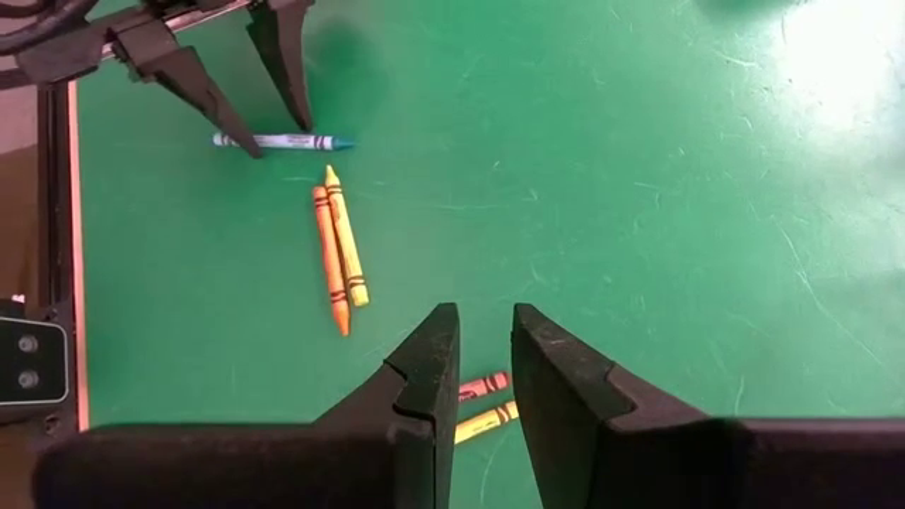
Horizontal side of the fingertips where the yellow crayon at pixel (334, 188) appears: left
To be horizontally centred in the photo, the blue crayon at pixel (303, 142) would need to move right.
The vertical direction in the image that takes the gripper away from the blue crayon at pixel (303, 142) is down.
